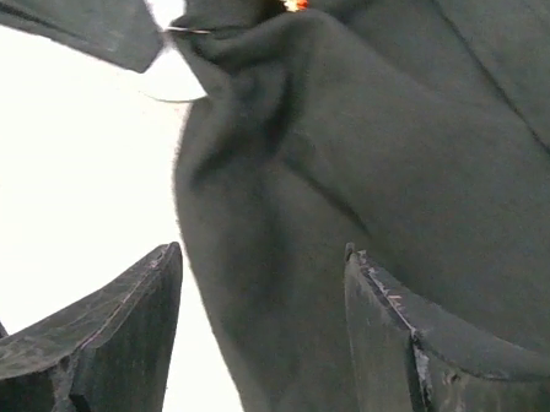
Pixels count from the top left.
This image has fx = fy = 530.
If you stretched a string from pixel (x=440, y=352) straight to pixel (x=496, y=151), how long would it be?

0.127 metres

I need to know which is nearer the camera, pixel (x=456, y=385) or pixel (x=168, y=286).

pixel (x=456, y=385)

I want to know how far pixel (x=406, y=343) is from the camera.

0.084 metres

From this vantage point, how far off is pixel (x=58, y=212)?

0.246 metres

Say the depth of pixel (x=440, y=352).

0.078 metres

